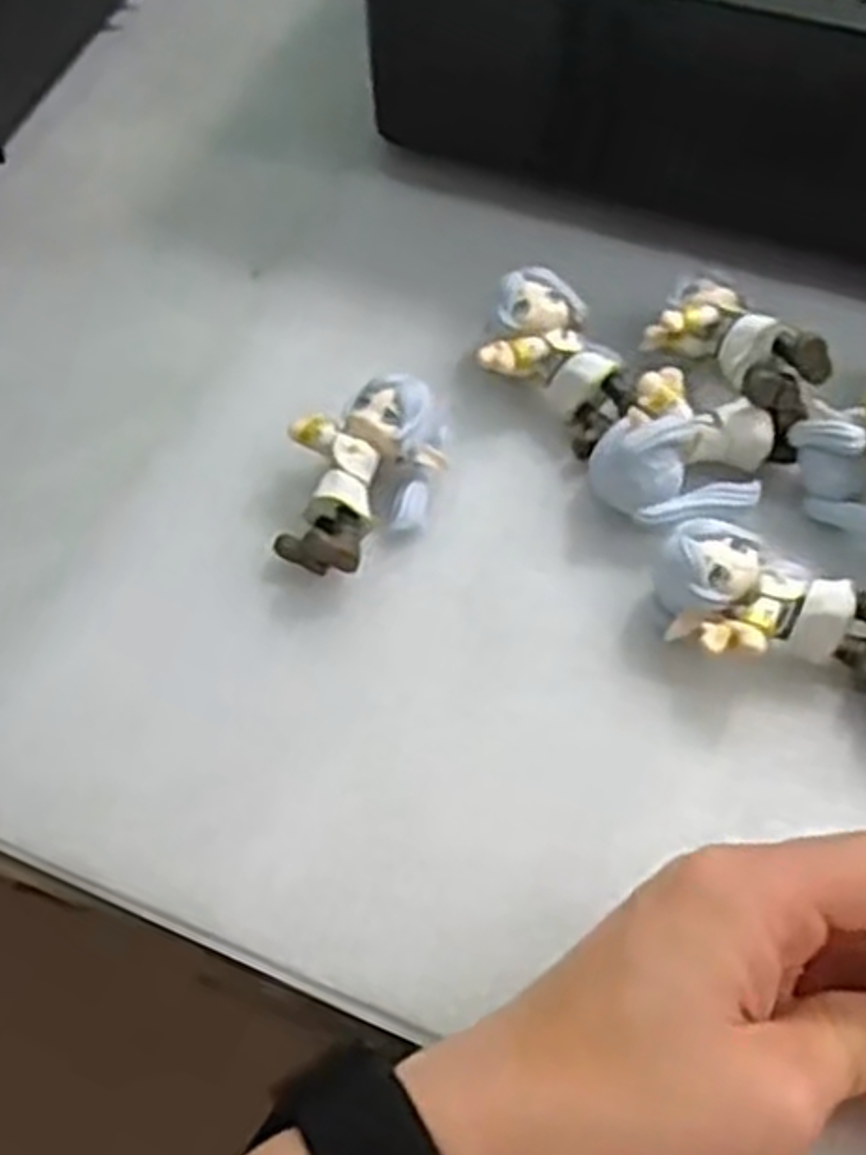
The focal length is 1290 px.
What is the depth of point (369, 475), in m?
0.354
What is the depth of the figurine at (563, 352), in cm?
39.4
